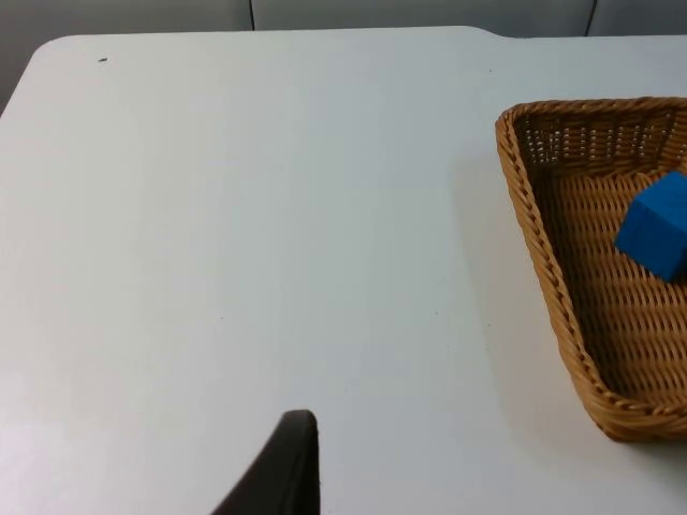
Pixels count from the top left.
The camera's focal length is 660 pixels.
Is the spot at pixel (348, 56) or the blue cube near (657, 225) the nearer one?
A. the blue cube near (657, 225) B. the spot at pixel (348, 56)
A
